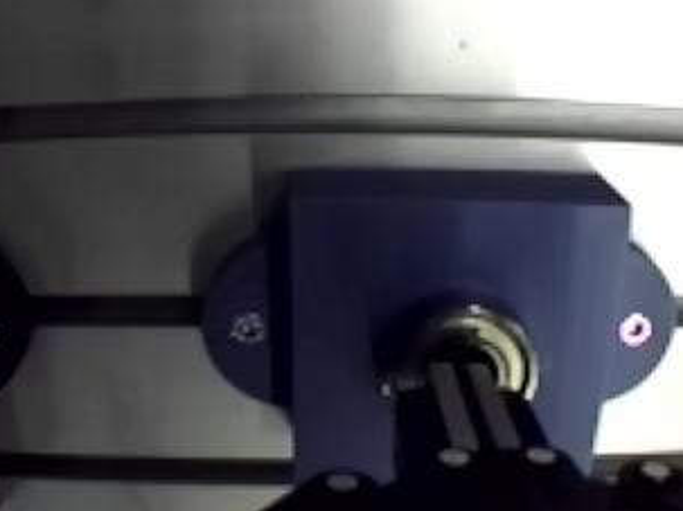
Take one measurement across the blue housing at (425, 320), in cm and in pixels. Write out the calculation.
Physical size: about 11.9 cm
Edge pixels: (200, 326), (675, 314)
Apparent size = sqrt((675 - 200)^2 + (326 - 314)^2) = 475 px
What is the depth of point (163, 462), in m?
0.246
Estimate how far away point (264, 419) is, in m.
0.232
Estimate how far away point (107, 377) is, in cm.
22.8
